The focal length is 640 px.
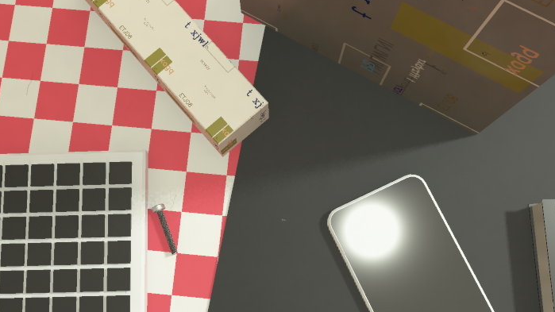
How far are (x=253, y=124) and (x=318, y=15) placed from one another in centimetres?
8.9

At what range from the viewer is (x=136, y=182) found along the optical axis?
0.46 m

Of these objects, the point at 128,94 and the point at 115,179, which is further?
the point at 128,94

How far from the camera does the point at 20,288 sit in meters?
0.44

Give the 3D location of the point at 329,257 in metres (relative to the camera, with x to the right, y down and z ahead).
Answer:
(0.038, 0.073, 0.464)

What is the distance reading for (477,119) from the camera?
1.497ft

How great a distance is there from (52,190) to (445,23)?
29.0cm

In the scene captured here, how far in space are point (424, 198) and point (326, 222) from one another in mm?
72

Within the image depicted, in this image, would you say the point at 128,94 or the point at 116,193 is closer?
the point at 116,193

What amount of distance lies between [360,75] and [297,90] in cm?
5.0

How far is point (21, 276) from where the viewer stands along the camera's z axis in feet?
1.46

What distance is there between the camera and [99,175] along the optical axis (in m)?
0.46

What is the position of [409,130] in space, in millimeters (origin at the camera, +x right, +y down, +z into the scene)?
(98, -19, 484)

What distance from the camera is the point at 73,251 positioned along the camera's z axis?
17.63 inches

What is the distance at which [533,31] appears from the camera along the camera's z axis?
0.33m

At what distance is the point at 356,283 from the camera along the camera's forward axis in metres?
0.45
